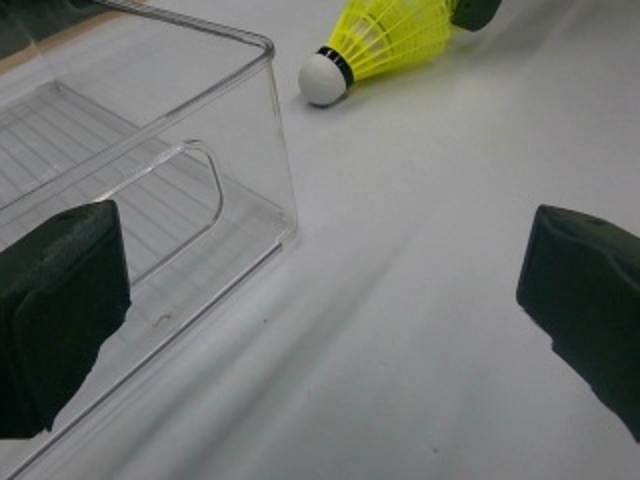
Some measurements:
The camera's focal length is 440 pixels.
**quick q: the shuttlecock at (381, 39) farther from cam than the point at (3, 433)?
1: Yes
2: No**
1: Yes

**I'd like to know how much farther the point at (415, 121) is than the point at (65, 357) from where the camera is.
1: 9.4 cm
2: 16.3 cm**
2: 16.3 cm

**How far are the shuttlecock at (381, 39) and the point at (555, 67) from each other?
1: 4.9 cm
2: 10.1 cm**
2: 10.1 cm

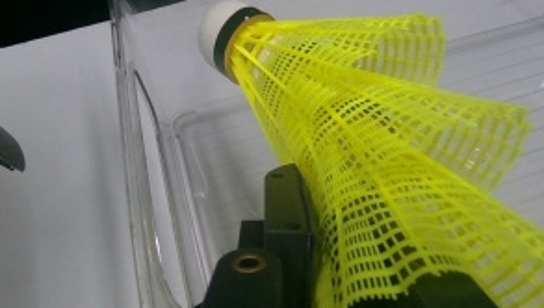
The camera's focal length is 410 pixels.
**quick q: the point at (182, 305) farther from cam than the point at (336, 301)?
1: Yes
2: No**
1: Yes

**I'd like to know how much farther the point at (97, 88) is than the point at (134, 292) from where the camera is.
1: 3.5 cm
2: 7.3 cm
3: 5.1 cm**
2: 7.3 cm

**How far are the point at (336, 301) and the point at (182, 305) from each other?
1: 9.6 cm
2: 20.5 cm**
1: 9.6 cm

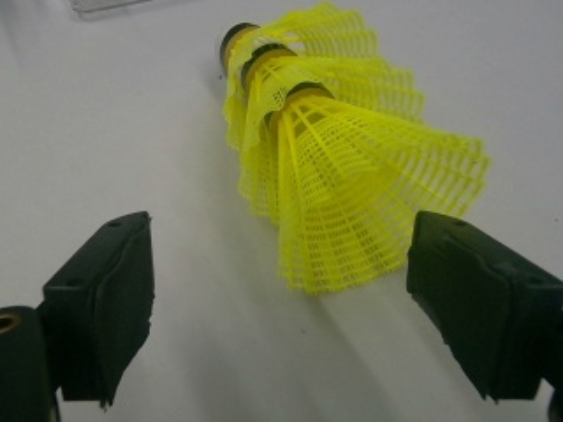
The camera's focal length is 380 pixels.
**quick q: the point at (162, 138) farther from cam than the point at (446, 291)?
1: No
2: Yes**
2: Yes

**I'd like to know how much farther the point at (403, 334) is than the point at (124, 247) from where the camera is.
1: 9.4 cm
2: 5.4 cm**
2: 5.4 cm

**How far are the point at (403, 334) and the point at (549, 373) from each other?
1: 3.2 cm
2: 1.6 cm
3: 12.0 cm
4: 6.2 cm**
4: 6.2 cm

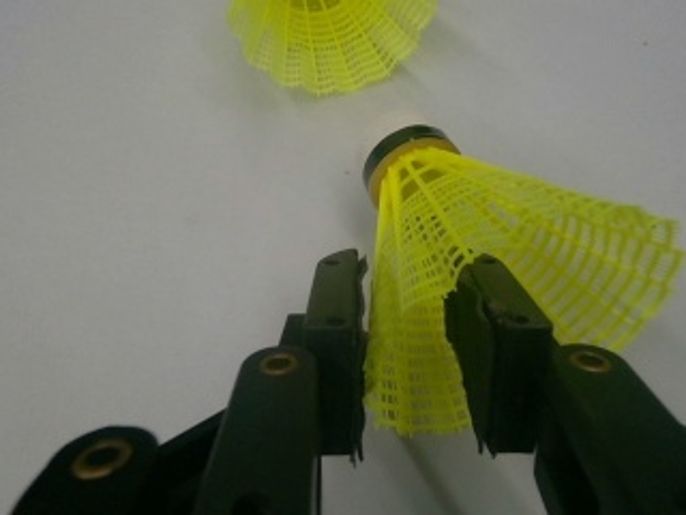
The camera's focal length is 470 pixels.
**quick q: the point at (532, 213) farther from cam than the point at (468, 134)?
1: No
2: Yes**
1: No

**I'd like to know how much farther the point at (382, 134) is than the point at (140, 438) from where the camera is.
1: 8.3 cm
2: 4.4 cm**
1: 8.3 cm

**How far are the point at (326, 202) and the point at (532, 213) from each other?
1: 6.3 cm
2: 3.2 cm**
1: 6.3 cm

